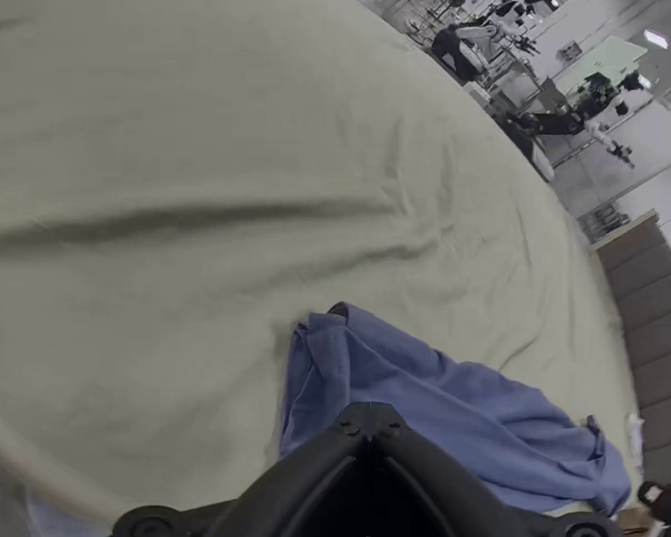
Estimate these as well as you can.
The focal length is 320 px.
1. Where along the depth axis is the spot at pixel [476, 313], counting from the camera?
295 millimetres
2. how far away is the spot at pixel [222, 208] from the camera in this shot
186 millimetres
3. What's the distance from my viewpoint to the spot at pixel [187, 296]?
155 millimetres
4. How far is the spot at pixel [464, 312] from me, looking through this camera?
283 millimetres
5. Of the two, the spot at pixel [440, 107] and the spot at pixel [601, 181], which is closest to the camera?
the spot at pixel [440, 107]
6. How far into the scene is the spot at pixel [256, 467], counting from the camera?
139 millimetres
